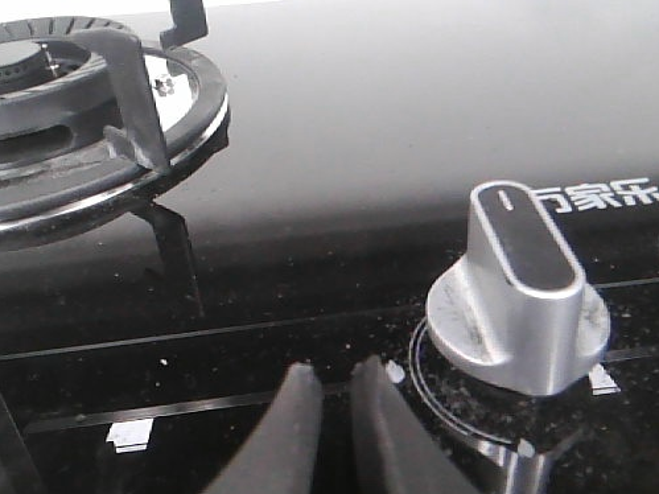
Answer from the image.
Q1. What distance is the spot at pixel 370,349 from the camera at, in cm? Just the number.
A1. 17.6

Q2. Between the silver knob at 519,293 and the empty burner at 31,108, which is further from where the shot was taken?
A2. empty burner

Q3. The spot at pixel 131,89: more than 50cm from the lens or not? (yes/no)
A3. no

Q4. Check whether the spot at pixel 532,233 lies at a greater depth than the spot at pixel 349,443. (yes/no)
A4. yes

